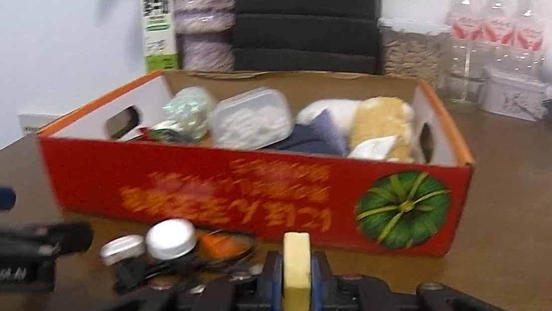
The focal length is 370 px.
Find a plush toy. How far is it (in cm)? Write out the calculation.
Pixel: (378, 117)
Endpoints: (351, 129), (412, 129)
Size in pixels = 412 − 351 = 61 px
Actual size ≈ 5.6 cm
Distance = focal length × actual size ÷ size in pixels = 370 × 5.6 ÷ 61 = 34.0 cm
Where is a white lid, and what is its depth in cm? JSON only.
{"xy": [127, 247], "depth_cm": 22.3}
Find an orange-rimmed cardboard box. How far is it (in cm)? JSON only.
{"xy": [373, 207], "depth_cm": 22.8}
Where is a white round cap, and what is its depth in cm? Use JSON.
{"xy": [171, 238], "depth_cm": 23.1}
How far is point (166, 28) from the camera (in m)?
0.692
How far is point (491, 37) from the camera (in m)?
0.557
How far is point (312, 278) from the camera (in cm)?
11.0
